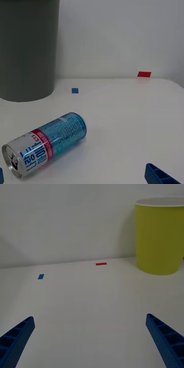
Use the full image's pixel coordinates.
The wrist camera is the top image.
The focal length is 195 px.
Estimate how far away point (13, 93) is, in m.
0.474
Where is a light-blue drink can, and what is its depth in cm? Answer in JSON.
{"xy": [46, 144], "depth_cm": 27.6}
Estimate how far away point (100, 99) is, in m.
0.510
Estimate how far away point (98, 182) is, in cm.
27.5
